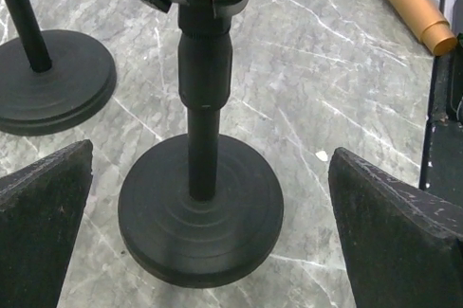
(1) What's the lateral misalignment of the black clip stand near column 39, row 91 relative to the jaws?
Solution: 14.2 centimeters to the left
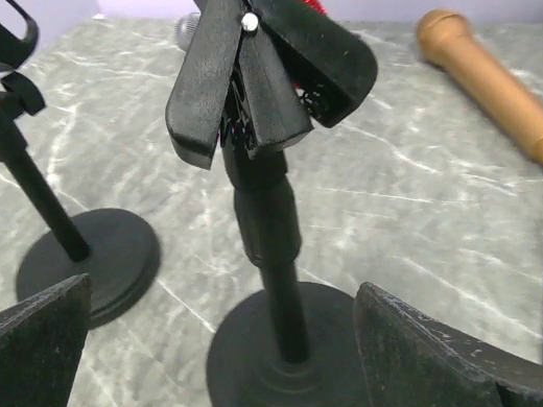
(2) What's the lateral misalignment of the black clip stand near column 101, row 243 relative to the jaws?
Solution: 10.3 centimeters to the left
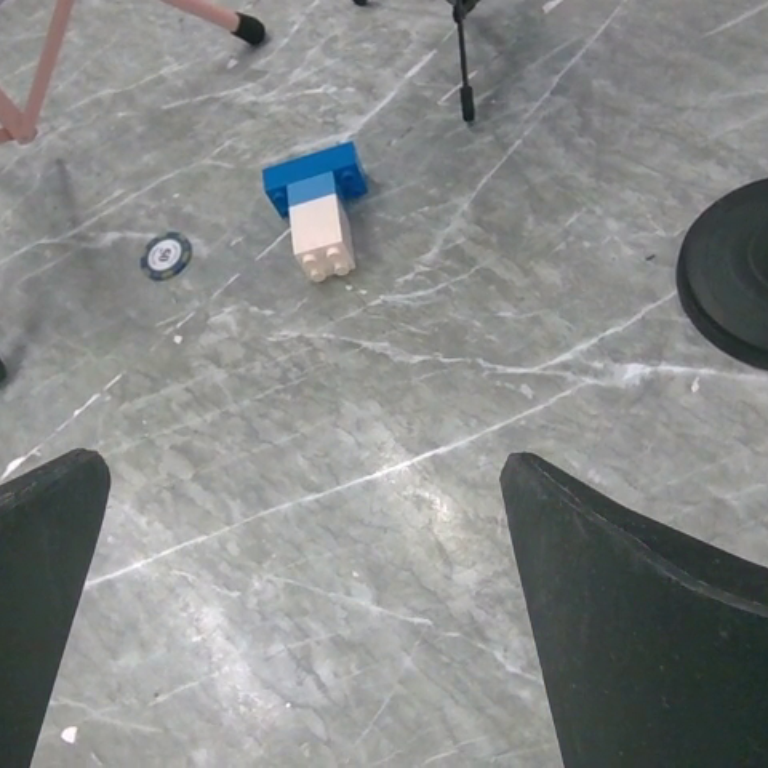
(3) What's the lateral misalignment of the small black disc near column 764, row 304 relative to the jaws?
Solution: 22.6 centimeters to the right
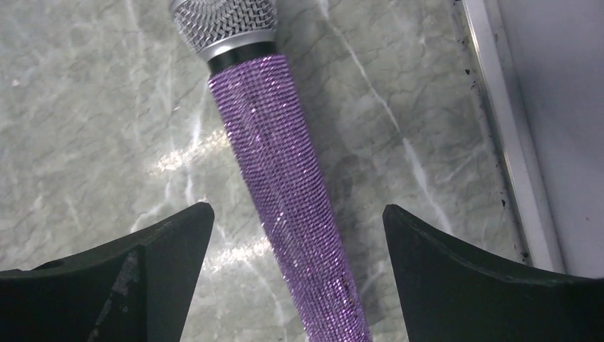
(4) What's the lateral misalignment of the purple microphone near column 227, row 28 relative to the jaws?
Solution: 2.9 centimeters to the left
